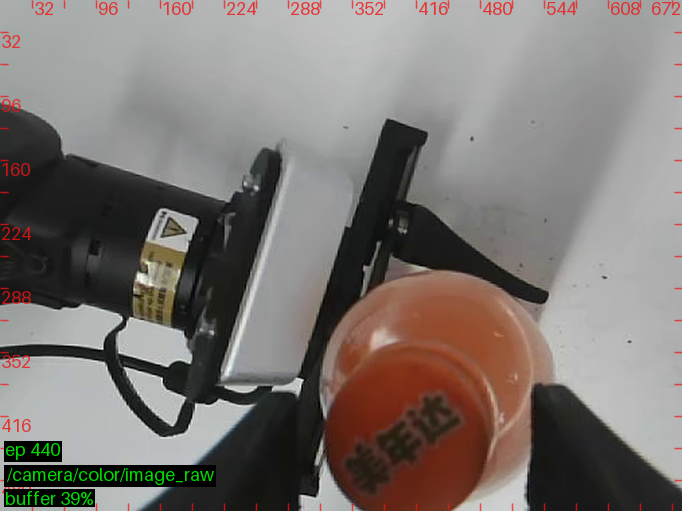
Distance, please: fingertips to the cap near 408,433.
About 0.013 m.
